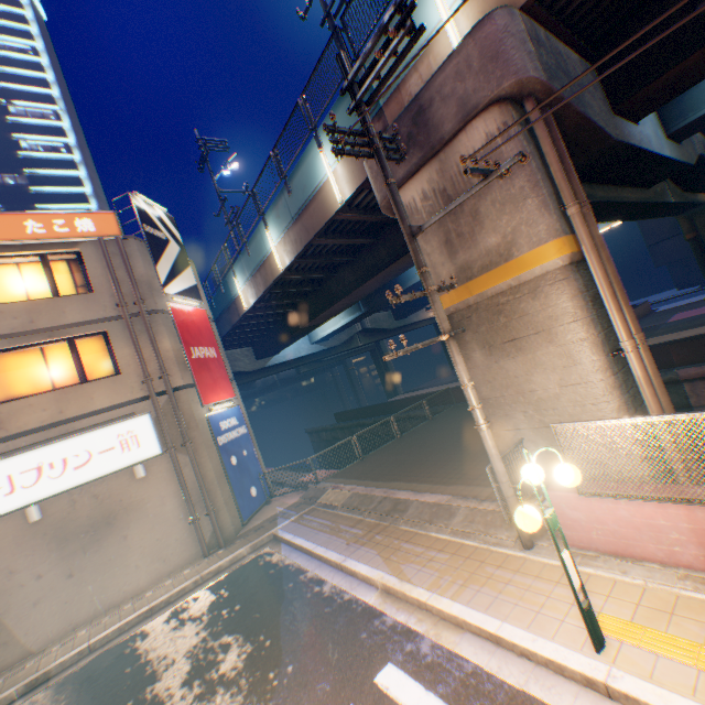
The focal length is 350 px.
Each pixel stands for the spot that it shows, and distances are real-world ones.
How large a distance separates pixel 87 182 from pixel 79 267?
3571 cm

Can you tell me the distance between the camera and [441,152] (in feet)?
24.9

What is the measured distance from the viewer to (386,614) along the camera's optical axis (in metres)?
6.39

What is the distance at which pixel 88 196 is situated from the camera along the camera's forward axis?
125 feet

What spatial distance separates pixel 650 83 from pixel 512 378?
7291 millimetres

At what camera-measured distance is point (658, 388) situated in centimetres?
656

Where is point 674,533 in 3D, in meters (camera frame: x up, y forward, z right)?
(-2.47, 4.81, 4.40)

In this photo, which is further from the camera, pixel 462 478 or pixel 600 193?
pixel 600 193

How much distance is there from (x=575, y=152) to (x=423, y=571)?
9.80m

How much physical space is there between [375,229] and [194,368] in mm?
9272

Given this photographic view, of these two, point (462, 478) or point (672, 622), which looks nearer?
point (672, 622)

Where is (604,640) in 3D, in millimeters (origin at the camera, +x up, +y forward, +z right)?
(-3499, 4281, 3057)

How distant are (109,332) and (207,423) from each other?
464cm

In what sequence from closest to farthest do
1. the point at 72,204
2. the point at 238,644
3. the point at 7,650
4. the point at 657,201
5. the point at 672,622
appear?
the point at 672,622, the point at 238,644, the point at 7,650, the point at 657,201, the point at 72,204

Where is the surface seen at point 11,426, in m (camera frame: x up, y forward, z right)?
(-2.16, 10.23, -9.90)

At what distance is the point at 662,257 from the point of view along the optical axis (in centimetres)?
3669

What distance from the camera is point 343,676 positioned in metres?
5.40

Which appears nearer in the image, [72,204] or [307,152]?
[307,152]

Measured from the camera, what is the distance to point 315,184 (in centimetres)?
1224

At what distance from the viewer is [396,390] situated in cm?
5756

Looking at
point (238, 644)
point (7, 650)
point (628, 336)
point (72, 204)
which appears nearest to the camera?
point (628, 336)

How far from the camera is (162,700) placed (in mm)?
6305

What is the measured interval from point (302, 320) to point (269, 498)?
34.9 feet
